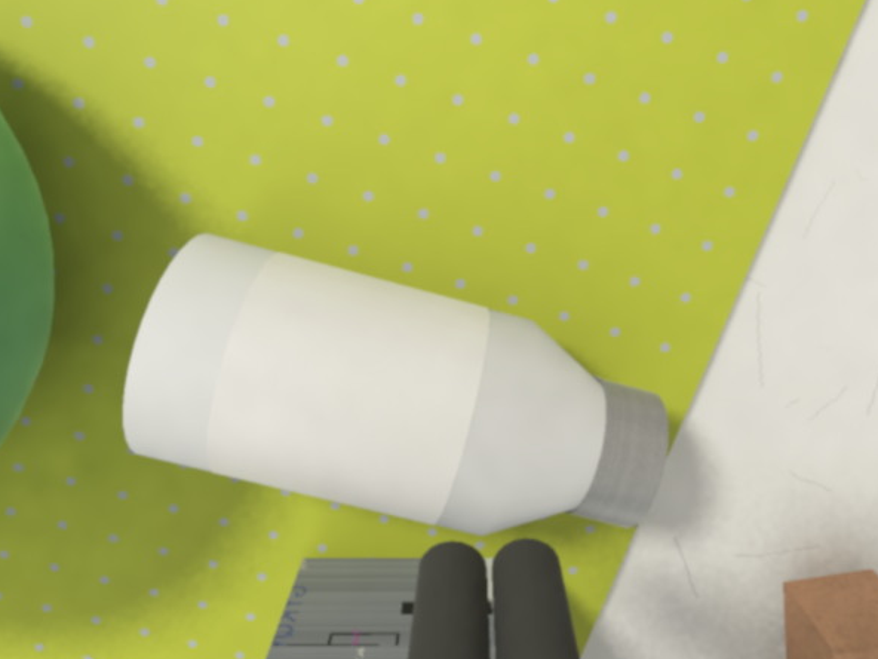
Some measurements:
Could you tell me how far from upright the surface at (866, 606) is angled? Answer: 0°
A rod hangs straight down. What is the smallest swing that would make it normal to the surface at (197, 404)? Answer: 1°
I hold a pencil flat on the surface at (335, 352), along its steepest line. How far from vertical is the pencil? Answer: 56°
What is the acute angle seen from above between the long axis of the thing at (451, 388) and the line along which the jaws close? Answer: 18°
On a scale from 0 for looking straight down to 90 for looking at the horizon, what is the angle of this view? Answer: 16°
